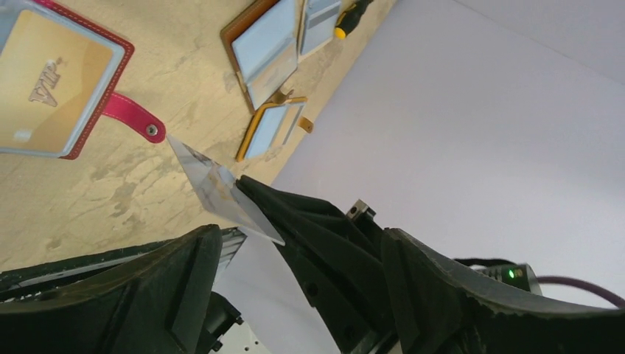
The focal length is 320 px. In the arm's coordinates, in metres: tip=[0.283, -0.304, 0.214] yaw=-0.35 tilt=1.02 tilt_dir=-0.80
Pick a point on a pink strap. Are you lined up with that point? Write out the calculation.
Pink strap: at (133, 122)
Spot straight below the gripper: (37, 49)
Gap right in the picture ≈ 0.007 m
Gap up in the picture ≈ -0.086 m
Picture right, in the arm's axes = (cos(yaw), sin(yaw)) = (cos(-0.35), sin(-0.35)) = (0.939, -0.343)
Picture up, in the arm's axes = (-sin(yaw), cos(yaw)) = (0.343, 0.939)
Move = gap right · picture right + gap up · picture up = 0.007 · (0.939, -0.343) + (-0.086) · (0.343, 0.939) = (-0.023, -0.083) m
Goal = tip + move = (0.283, -0.304) + (-0.023, -0.083) = (0.260, -0.387) m
Distance to move = √((-0.023)² + (-0.083)²) = 0.086 m
Lined up (within 0.02 m)? 0.086 ≥ 0.02, so no
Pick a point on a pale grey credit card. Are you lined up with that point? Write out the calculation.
Pale grey credit card: at (221, 195)
Spot straight below the gripper: (37, 49)
Gap right in the picture ≈ -0.005 m (measured parallel to the ground, though from here the point appears right of the landing spot)
Gap up in the picture ≈ -0.024 m
Picture right, in the arm's axes = (cos(yaw), sin(yaw)) = (cos(-0.35), sin(-0.35)) = (0.939, -0.343)
Picture up, in the arm's axes = (-sin(yaw), cos(yaw)) = (0.343, 0.939)
Move = gap right · picture right + gap up · picture up = -0.005 · (0.939, -0.343) + (-0.024) · (0.343, 0.939) = (-0.013, -0.021) m
Goal = tip + move = (0.283, -0.304) + (-0.013, -0.021) = (0.270, -0.325) m
Distance to move = √((-0.013)² + (-0.021)²) = 0.025 m
Lined up (within 0.02 m)? 0.025 ≥ 0.02, so no
